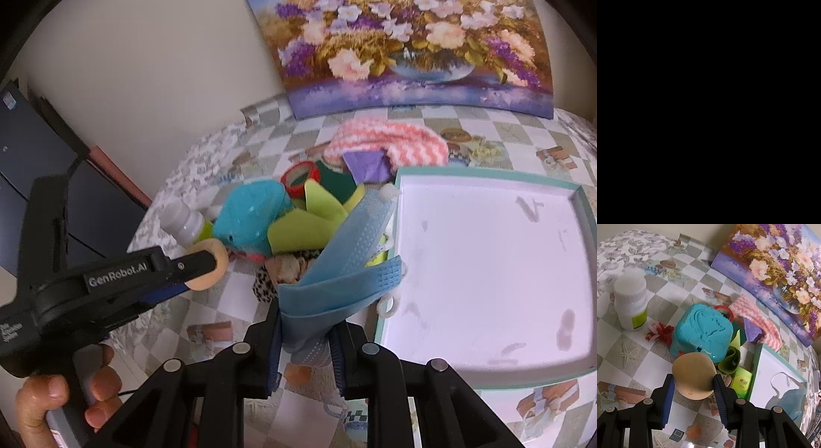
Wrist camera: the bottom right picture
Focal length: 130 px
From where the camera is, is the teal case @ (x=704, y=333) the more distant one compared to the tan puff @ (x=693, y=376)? yes
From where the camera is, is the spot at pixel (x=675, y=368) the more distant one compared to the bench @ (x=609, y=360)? no
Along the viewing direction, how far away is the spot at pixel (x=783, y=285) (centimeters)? It's about 38.9 cm away.
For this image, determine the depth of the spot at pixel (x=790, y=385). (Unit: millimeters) I'd say 346 mm.
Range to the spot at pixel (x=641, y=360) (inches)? Around 7.9 in.
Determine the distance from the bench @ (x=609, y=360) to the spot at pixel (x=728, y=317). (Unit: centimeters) Close to 25.7 cm.
